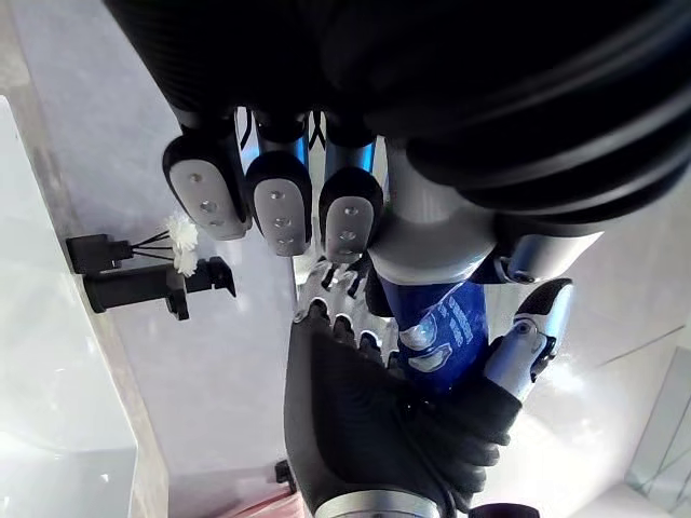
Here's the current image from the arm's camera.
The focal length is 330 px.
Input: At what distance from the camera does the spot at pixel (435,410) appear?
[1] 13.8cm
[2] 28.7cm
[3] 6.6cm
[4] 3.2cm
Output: [1] 13.8cm
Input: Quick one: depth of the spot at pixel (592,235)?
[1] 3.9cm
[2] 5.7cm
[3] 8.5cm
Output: [3] 8.5cm
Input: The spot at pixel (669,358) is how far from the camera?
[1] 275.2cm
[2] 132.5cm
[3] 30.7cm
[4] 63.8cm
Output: [2] 132.5cm
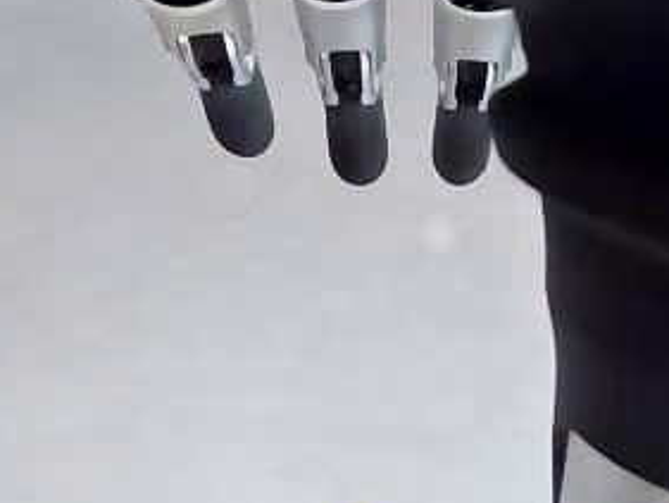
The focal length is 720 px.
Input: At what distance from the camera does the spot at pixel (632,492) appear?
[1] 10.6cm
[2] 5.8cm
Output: [2] 5.8cm
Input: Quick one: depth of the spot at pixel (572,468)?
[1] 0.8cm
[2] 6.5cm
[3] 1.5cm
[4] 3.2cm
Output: [2] 6.5cm
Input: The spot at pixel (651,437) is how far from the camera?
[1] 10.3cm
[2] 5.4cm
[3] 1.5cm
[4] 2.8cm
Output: [2] 5.4cm
